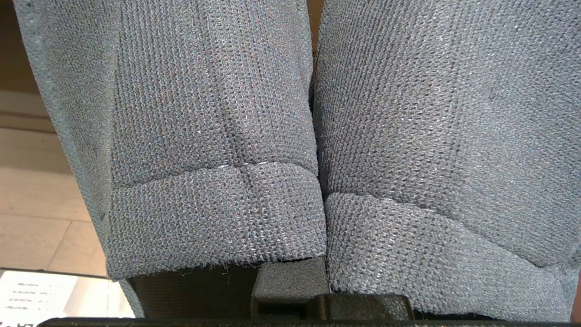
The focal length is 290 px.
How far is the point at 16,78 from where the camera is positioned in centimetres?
82.7

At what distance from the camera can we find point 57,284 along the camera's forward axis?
1.331 feet

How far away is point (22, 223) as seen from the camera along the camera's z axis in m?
0.684

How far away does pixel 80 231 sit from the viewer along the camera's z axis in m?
0.689

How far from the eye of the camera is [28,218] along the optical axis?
2.278 ft

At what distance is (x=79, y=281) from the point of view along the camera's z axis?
16.18 inches

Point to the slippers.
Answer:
(218, 136)

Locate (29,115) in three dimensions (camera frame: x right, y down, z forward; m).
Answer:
(-0.701, -0.130, 0.772)

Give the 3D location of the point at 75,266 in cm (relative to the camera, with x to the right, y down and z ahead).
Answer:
(-48.3, 22.7, 64.3)

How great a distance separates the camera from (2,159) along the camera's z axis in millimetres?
771

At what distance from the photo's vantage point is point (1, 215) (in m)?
0.692
